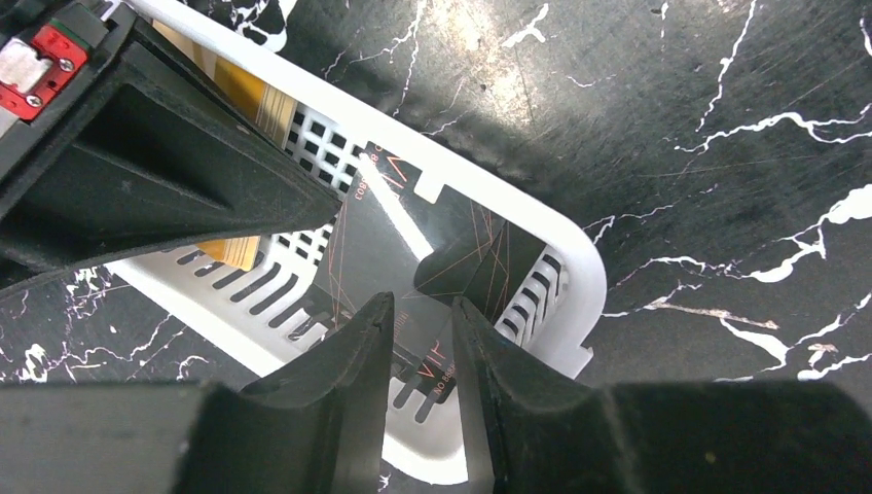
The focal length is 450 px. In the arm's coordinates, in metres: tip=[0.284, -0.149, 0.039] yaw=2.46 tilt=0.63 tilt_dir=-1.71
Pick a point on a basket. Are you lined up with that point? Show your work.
Basket: at (231, 303)
Going straight down, the gripper lands at: (435, 288)
Offset right in the picture: about -0.079 m
Offset up in the picture: about -0.011 m
Picture right, in the arm's axes = (cos(yaw), sin(yaw)) = (cos(2.46), sin(2.46)) = (-0.777, 0.630)
Picture up, in the arm's axes = (-sin(yaw), cos(yaw)) = (-0.630, -0.777)
Move = offset right * picture right + offset up * picture up = -0.079 * (-0.777, 0.630) + (-0.011) * (-0.630, -0.777) = (0.068, -0.041) m
New position = tip + move = (0.284, -0.149) + (0.068, -0.041) = (0.352, -0.190) m
Distance to move = sqrt(0.068^2 + (-0.041)^2) = 0.079 m
Lined up (within 0.02 m)? 0.079 >= 0.02, so no
